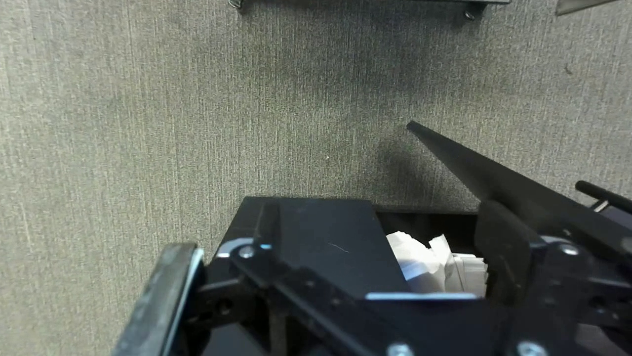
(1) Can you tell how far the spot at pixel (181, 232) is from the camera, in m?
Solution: 1.068
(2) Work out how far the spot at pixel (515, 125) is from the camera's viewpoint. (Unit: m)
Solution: 0.964
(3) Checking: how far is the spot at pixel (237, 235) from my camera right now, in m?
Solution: 0.718
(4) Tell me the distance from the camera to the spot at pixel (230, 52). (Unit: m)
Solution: 0.926
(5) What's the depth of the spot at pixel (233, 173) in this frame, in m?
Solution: 1.018
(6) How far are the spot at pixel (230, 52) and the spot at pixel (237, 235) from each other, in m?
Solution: 0.486
